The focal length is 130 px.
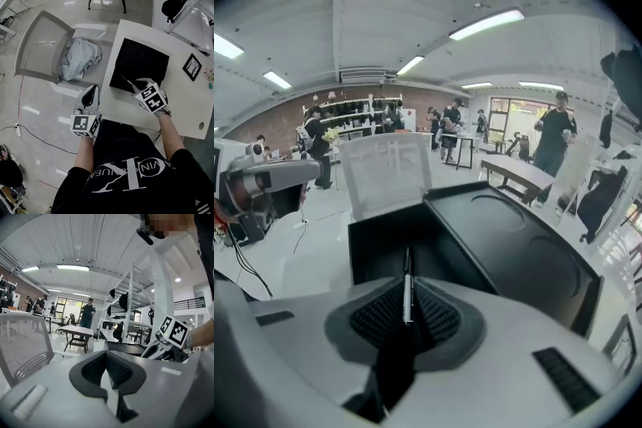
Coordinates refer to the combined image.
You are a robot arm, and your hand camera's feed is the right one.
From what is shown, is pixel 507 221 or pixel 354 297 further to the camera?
pixel 507 221

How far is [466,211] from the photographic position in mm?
171

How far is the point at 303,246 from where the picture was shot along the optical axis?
0.957 metres

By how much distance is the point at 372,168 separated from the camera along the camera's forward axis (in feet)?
1.885

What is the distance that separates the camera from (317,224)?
1249 mm

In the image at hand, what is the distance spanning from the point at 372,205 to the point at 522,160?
16.884ft

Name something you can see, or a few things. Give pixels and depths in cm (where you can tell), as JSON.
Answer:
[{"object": "box", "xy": [477, 243], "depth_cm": 13.0}, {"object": "pen", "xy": [407, 284]}]

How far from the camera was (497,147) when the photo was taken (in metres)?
2.757

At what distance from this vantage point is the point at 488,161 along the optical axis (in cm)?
115.6

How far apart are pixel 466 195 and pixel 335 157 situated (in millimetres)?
4580

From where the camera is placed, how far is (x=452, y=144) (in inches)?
117.52

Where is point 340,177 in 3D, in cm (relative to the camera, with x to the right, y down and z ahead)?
(-199.7, -85.9, 242.7)

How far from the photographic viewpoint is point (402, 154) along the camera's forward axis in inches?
24.77

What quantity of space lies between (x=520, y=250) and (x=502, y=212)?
2.66 inches

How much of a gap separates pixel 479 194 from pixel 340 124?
460.9cm

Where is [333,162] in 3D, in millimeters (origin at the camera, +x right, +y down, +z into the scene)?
(-3051, -1732, 3286)

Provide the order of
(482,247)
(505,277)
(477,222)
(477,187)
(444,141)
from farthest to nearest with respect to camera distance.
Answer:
(444,141) > (477,187) > (477,222) > (482,247) > (505,277)

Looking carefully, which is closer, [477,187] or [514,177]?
[477,187]
